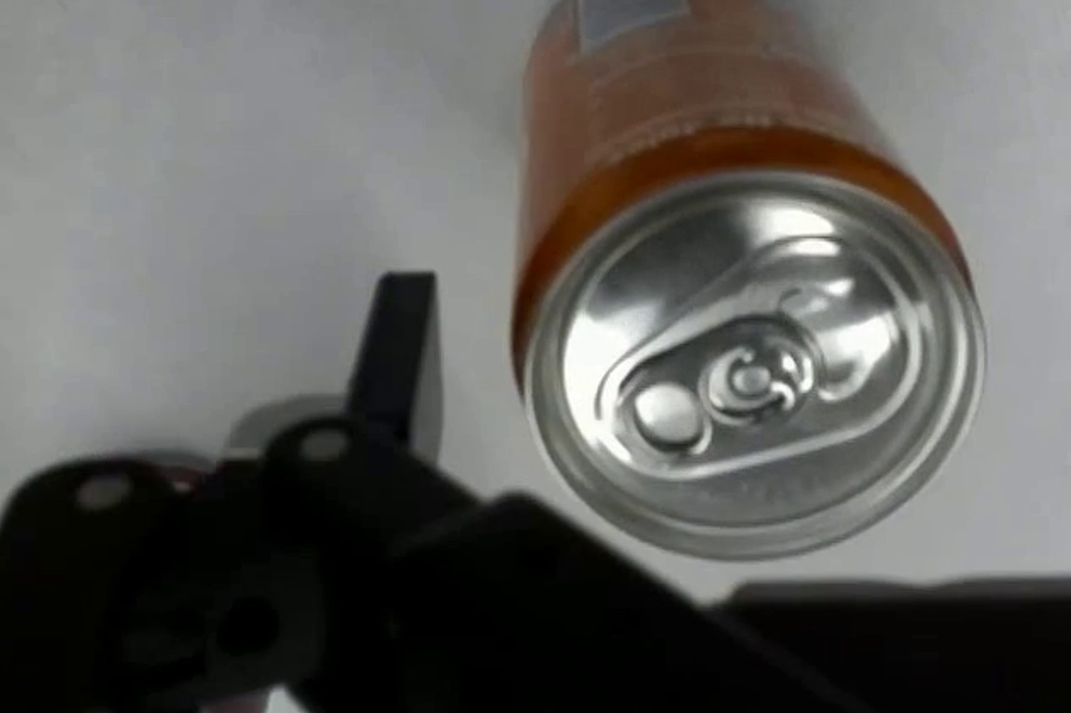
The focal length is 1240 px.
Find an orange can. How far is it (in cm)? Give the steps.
Location: (744, 330)
Edge pixels: (526, 403), (883, 137)
Size in the image = √((883 - 526)² + (403 - 137)²) = 445 px
Actual size ≈ 5.3 cm
Distance = focal length × actual size / size in the image = 1240 × 5.3 / 445 = 14.8 cm
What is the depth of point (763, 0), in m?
0.203
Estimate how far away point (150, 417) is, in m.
0.270
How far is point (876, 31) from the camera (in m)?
0.237
